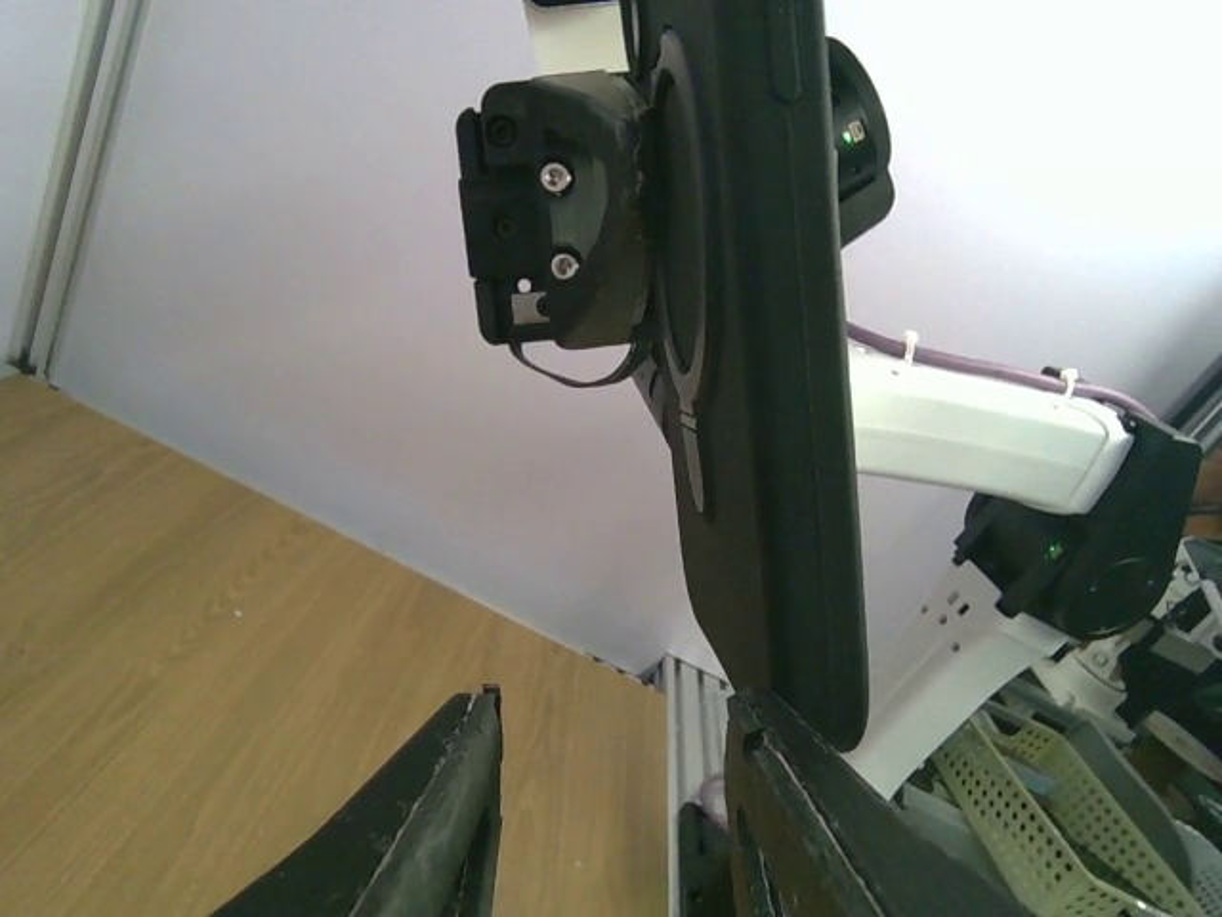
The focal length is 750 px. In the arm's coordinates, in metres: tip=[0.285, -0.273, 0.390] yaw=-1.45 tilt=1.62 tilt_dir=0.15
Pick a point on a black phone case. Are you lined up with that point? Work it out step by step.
Black phone case: pixel (732, 71)
Going straight down, the gripper lands at: (614, 735)
Gap right in the image ≈ -0.024 m (as if seen from straight overhead; perspective puts the point's pixel right of the landing spot)
Gap up in the image ≈ 0.013 m
Image right, in the arm's axes = (cos(yaw), sin(yaw)) = (cos(-1.45), sin(-1.45)) = (0.121, -0.993)
Image up, in the arm's axes = (-sin(yaw), cos(yaw)) = (0.993, 0.121)
Move = gap right * image right + gap up * image up = -0.024 * (0.121, -0.993) + 0.013 * (0.993, 0.121) = (0.010, 0.025) m
Target = tip + move = (0.285, -0.273) + (0.010, 0.025) = (0.295, -0.248) m
Distance to move = sqrt(0.010^2 + 0.025^2) = 0.027 m
Lined up (within 0.02 m)? 0.027 >= 0.02, so no
